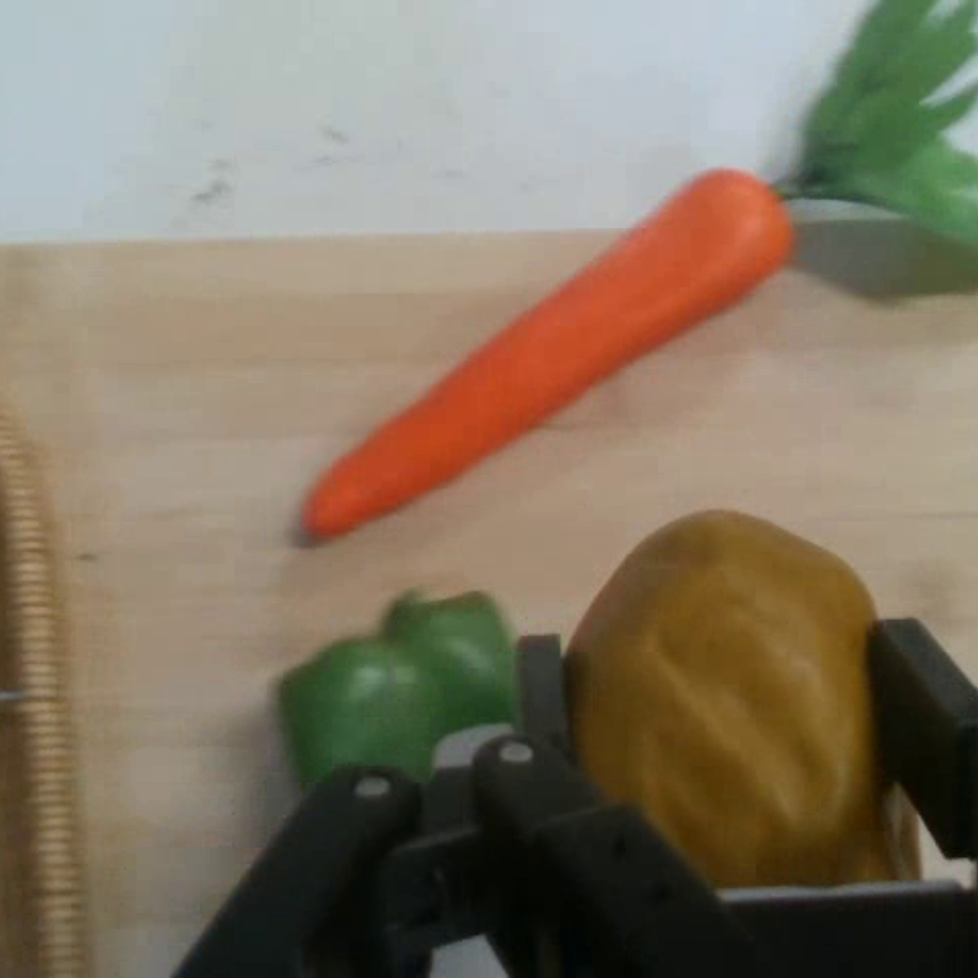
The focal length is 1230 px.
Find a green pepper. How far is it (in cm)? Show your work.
Location: (379, 697)
Endpoints: (295, 763), (504, 628)
Span in pixels = sqrt((504 - 295)^2 + (763 - 628)^2) = 249 px
Real span ≈ 6.4 cm
Distance = focal length * real span / span in pixels = 1230 * 6.4 / 249 = 31.6 cm
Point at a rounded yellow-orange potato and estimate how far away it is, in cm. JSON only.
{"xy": [720, 693], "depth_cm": 16.5}
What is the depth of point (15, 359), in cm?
39.7
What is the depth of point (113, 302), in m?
0.40
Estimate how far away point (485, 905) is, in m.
0.13
